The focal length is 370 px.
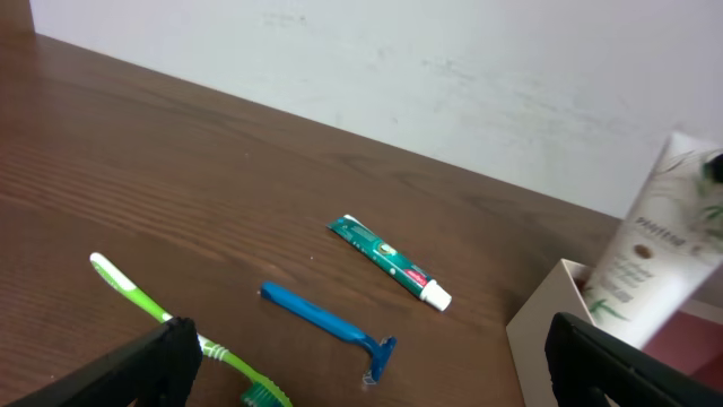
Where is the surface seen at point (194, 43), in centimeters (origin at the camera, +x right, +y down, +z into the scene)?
(-26.2, -24.8, 56.1)

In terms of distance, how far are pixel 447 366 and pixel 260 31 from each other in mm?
512

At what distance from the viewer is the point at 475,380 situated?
0.959ft

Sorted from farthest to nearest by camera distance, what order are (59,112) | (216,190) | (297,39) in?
(297,39) → (59,112) → (216,190)

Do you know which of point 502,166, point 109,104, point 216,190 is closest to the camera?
point 216,190

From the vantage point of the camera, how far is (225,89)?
59.8cm

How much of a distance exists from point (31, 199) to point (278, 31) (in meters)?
0.376

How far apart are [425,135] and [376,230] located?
0.251m

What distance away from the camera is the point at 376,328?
306 mm

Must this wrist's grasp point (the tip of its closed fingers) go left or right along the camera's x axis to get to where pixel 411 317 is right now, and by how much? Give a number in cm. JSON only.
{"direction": "right", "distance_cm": 4.3}

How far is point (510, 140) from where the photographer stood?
0.596 metres

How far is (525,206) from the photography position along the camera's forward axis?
582mm

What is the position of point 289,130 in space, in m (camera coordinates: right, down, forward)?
(-0.114, -0.112, 0.556)

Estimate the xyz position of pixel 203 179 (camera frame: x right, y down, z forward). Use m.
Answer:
(-0.176, -0.028, 0.401)

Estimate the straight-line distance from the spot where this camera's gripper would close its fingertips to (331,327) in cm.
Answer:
19.6

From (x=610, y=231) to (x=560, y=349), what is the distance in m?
0.625

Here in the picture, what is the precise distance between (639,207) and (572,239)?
309 mm

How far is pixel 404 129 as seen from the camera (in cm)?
60.3

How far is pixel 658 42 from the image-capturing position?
0.500 m

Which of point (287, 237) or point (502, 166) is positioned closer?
point (287, 237)

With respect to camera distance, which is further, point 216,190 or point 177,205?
point 216,190

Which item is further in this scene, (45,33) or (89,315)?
(45,33)

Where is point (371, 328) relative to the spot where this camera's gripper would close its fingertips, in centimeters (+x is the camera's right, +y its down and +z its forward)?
(0.6, 6.9, 20.9)

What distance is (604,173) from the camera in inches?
24.04

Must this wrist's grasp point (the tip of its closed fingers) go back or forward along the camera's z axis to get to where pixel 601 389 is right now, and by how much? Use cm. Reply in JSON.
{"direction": "back", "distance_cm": 2.0}

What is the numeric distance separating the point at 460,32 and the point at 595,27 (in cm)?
18.3

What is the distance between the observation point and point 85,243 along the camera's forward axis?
0.948ft
